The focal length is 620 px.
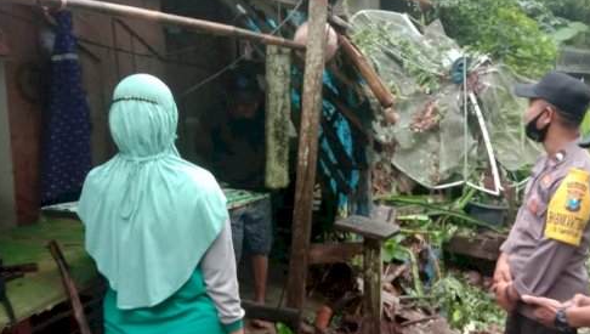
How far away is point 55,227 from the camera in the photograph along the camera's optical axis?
4.34 metres

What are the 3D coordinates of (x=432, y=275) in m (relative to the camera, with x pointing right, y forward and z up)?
(1.44, 6.36, -1.13)

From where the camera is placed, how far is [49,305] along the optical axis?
305cm

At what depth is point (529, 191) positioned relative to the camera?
3106 millimetres

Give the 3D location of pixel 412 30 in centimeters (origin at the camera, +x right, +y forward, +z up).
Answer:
(204, 1074, 236)

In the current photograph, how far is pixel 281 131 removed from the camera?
4040 mm

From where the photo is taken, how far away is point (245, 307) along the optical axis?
3813mm

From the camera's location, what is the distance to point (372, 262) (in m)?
3.63

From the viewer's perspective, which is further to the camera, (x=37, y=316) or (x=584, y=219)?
(x=37, y=316)

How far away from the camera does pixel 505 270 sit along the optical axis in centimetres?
314

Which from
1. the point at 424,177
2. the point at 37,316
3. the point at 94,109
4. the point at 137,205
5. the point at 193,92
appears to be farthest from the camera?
the point at 424,177

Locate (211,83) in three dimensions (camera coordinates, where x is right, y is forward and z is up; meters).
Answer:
(-0.82, 6.15, 0.83)

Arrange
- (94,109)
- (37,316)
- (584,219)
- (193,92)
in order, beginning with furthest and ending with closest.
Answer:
(193,92), (94,109), (37,316), (584,219)

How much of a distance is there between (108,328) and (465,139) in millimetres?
6983

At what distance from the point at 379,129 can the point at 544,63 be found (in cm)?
660

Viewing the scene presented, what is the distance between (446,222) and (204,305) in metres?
5.32

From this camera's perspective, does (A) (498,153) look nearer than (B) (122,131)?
No

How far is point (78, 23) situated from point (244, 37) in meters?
2.10

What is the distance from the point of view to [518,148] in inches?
344

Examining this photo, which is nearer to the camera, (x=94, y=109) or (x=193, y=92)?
(x=94, y=109)

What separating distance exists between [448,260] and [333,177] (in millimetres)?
2106

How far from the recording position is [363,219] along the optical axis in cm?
377

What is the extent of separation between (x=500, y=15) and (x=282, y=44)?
30.9 feet
